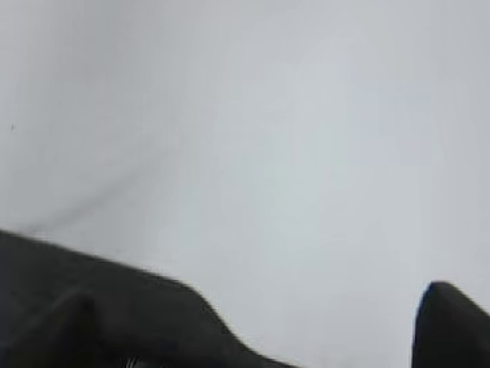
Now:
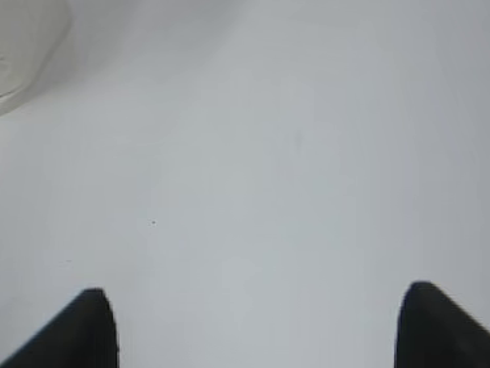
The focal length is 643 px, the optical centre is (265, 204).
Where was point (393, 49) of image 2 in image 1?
out of view
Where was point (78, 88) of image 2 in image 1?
out of view
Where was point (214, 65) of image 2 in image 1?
out of view
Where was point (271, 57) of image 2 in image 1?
out of view
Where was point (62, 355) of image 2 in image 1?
on the gripper
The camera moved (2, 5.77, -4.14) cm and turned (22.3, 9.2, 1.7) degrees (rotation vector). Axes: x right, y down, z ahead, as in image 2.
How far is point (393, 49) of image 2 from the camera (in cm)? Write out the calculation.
Match in image 1: out of view, so can't triangulate
Estimated depth ~ 45.5 cm
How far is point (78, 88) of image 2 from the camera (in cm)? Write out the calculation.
Match in image 1: out of view, so can't triangulate
Estimated depth ~ 45.6 cm
